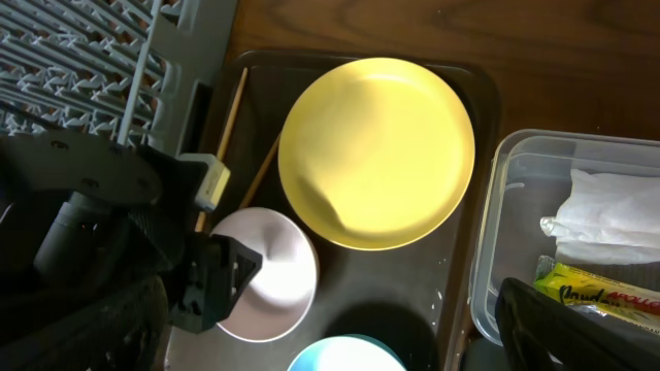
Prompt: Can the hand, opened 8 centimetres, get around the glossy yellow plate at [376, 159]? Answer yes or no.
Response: no

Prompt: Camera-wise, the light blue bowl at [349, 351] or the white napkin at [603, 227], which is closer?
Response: the white napkin

